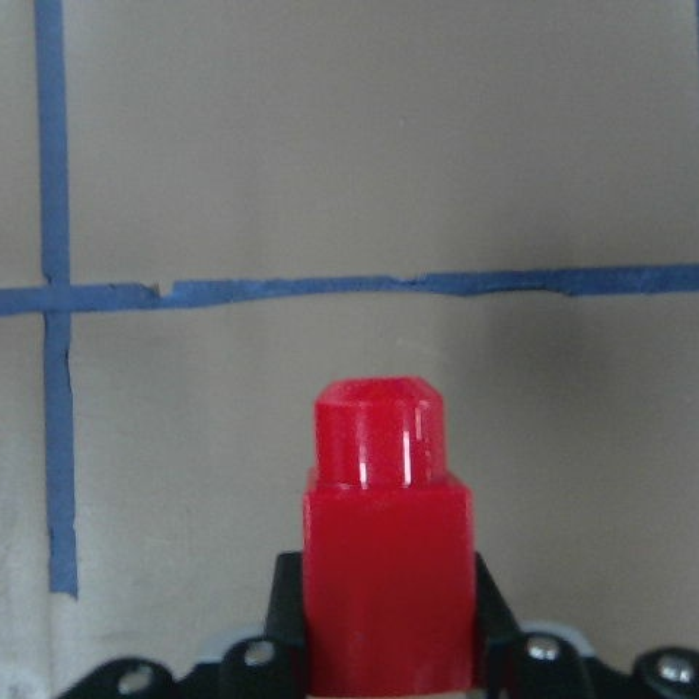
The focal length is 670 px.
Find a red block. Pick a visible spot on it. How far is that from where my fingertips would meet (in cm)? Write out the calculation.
Where the fingertips would meet: pixel (380, 598), depth ≈ 16.0 cm
Red block: pixel (389, 549), depth ≈ 12.1 cm
Forward = object depth - fingertip depth = 12.1 - 16.0 = -3.9 cm
Right of the fingertips ≈ -0.1 cm
Down from the fingertips ≈ -2.3 cm
Straight-line distance = √(forward² + right² + down²) = √((-3.9)² + (-0.1)² + (-2.3)²) = 4.5 cm
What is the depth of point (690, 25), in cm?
24.0
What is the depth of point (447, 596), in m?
0.123
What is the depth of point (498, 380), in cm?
23.9
